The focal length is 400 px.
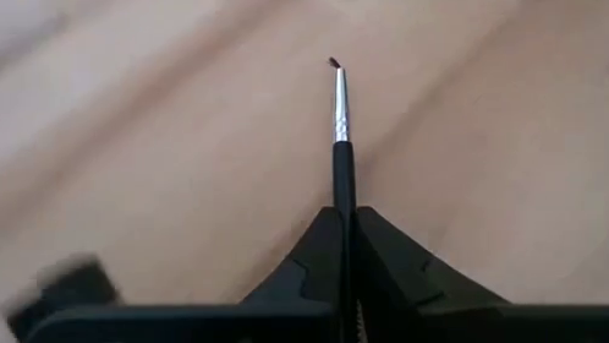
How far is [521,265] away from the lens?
106 millimetres

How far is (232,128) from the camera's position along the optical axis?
135 mm

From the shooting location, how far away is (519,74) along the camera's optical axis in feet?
0.44

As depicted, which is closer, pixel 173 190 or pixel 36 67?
pixel 173 190

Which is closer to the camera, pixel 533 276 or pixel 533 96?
pixel 533 276

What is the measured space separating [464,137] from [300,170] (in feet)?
0.18

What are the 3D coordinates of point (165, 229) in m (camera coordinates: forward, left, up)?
(0.120, 0.042, -0.017)

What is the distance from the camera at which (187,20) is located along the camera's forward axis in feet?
0.53

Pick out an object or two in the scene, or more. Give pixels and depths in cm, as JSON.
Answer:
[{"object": "thin dark makeup brush", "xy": [340, 120], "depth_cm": 13.0}]

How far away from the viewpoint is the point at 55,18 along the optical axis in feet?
0.55

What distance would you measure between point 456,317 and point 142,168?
0.11 m

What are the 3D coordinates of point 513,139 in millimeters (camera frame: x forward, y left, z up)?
(124, -66, 10)

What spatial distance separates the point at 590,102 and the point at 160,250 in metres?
0.14

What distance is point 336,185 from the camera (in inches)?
4.69

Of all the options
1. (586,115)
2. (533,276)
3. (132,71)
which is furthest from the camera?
(132,71)

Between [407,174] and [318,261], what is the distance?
58 mm

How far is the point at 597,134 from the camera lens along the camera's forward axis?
0.400 ft

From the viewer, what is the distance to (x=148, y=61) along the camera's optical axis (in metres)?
0.15
